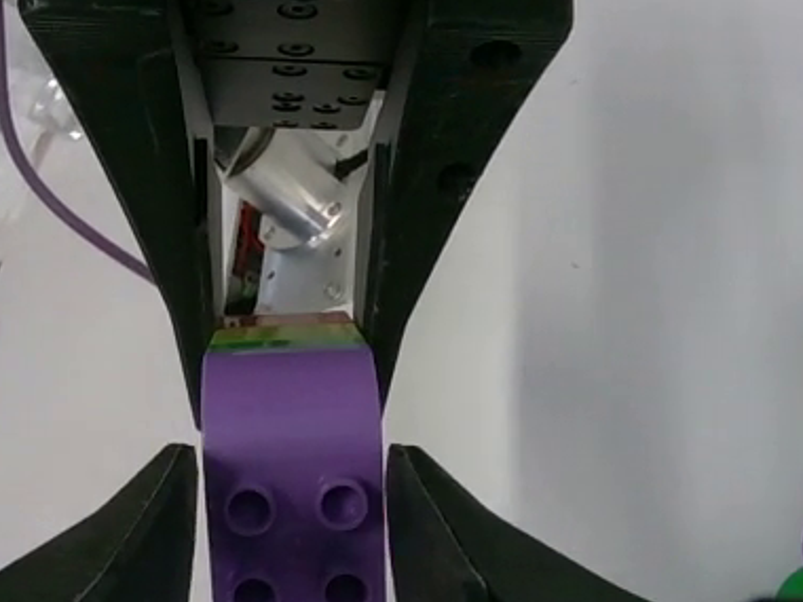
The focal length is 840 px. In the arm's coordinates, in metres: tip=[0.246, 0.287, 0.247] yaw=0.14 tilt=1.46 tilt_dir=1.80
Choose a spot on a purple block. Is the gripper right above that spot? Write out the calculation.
Purple block: at (288, 505)
Spot straight below the gripper: (289, 466)
Error right in the picture ≈ -0.001 m
Error up in the picture ≈ -0.006 m
Picture right, in the arm's axes = (cos(yaw), sin(yaw)) = (cos(0.14), sin(0.14)) = (0.990, 0.140)
Picture up, in the arm's axes = (-sin(yaw), cos(yaw)) = (-0.140, 0.990)
Move = error right · picture right + error up · picture up = -0.001 · (0.990, 0.140) + (-0.006) · (-0.140, 0.990) = (0.000, -0.006) m
New position = tip + move = (0.246, 0.287) + (0.000, -0.006) = (0.246, 0.281) m
Distance to move = √(0.000² + (-0.006)²) = 0.006 m
Lined up (within 0.02 m)? 0.006 < 0.02, so yes
